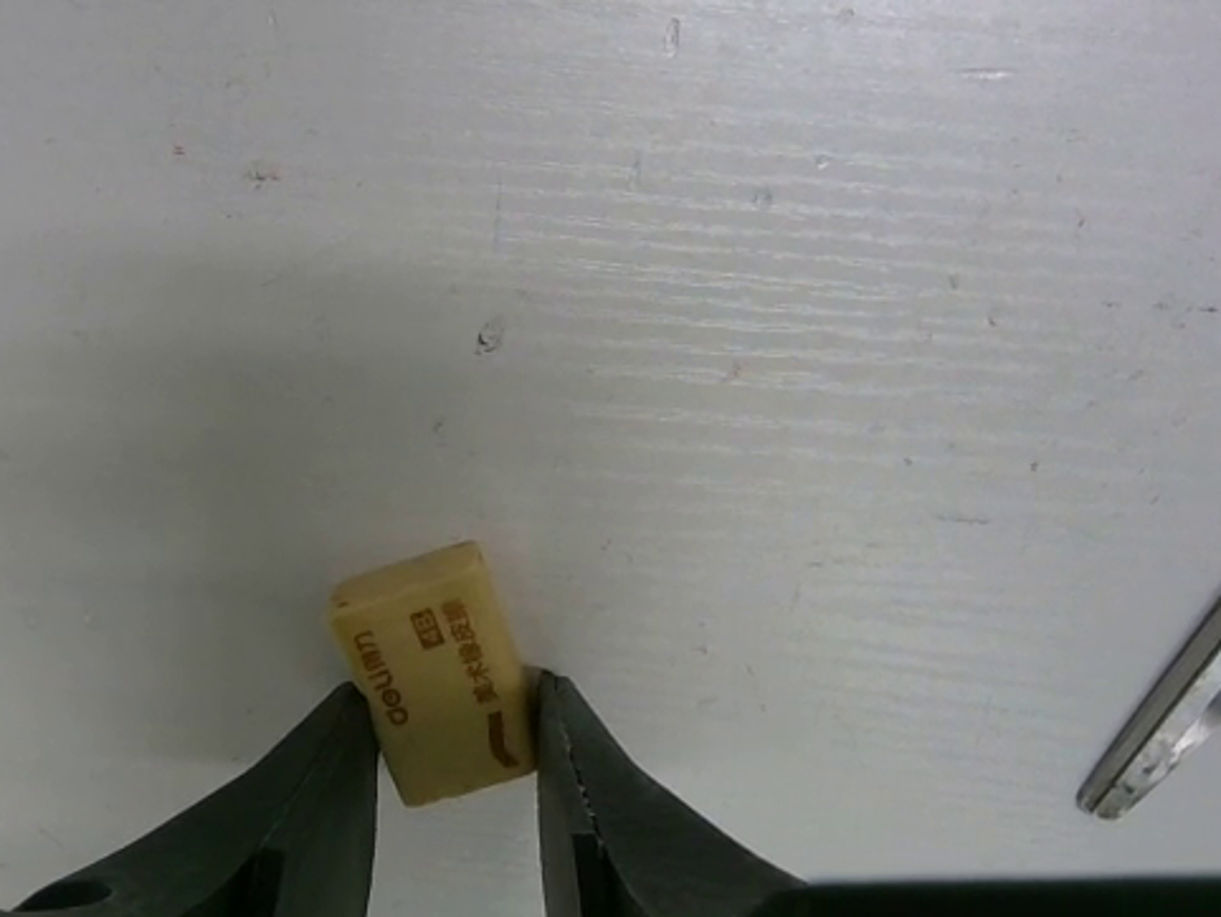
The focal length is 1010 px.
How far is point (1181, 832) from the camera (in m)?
0.160
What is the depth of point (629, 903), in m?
0.069
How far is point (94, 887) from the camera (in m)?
0.076
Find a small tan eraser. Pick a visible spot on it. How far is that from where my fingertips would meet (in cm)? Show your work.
Where the fingertips would meet: pixel (458, 702), depth: about 14.9 cm
Small tan eraser: pixel (429, 670), depth: about 13.8 cm
Ahead = object depth - fingertip depth = 13.8 - 14.9 = -1.1 cm
Right of the fingertips: about -0.4 cm
Down from the fingertips: about -0.6 cm
Distance = sqrt(ahead^2 + right^2 + down^2) = sqrt((-1.1)^2 + (-0.4)^2 + (-0.6)^2) = 1.3 cm
